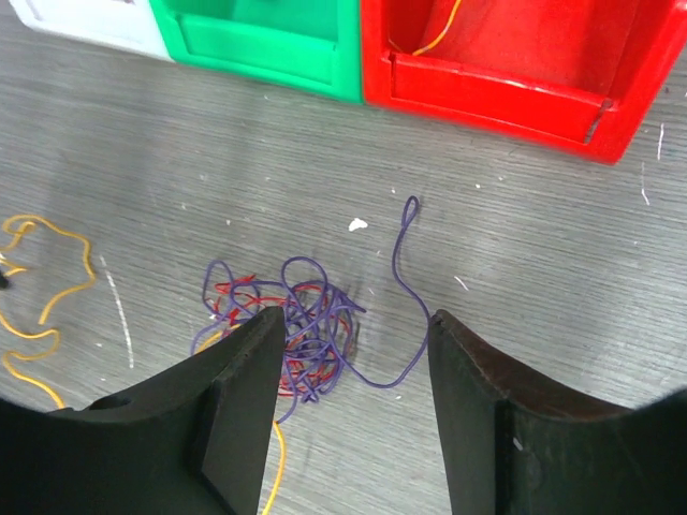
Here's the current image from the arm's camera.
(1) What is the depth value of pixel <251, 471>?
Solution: Approximately 10.3 cm
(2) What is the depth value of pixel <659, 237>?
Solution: Approximately 21.0 cm
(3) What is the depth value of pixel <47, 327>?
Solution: Approximately 33.6 cm
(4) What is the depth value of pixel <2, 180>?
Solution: Approximately 35.6 cm
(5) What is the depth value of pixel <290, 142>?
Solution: Approximately 27.6 cm
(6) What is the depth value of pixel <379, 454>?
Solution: Approximately 25.1 cm
